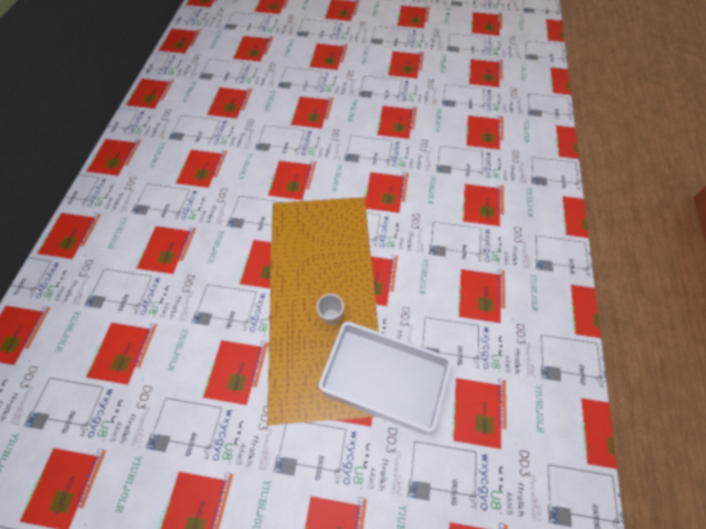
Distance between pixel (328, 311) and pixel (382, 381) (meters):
0.16
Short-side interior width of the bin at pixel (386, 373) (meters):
0.11
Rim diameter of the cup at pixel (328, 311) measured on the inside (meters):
0.04
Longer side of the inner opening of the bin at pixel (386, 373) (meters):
0.18
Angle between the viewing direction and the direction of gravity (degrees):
26
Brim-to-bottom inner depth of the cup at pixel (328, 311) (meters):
0.05
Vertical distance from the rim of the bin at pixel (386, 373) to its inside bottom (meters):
0.04
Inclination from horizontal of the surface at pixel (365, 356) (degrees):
0
